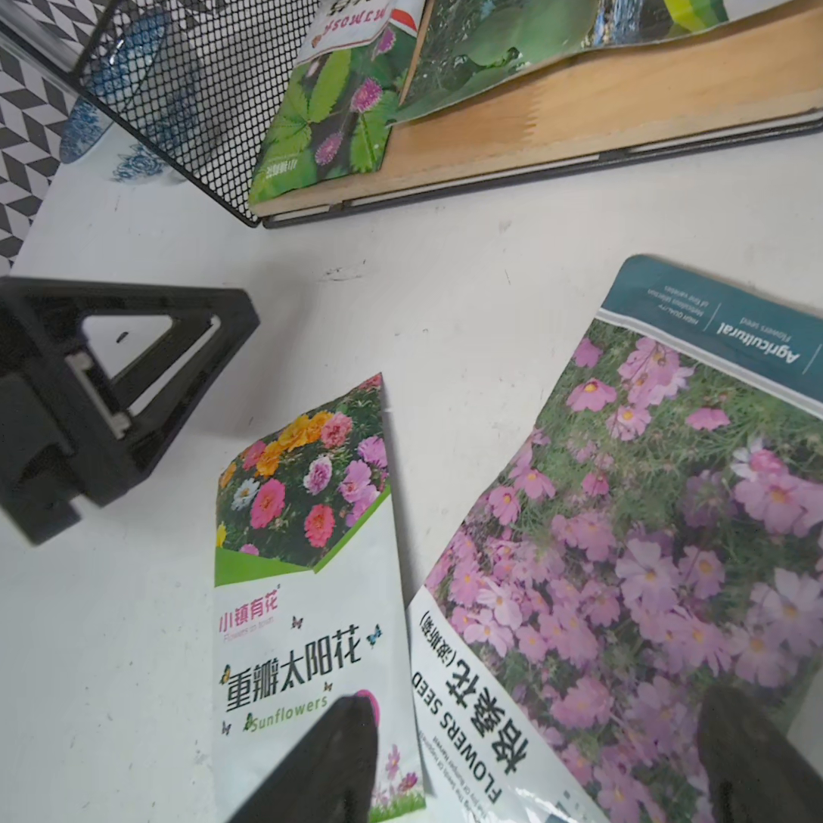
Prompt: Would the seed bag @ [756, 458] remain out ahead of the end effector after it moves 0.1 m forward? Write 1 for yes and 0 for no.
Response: 0

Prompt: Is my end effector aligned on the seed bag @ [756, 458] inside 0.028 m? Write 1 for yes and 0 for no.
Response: 0

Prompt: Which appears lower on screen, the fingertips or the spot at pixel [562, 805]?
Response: the spot at pixel [562, 805]

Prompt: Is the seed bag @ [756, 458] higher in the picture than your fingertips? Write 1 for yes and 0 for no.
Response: 1

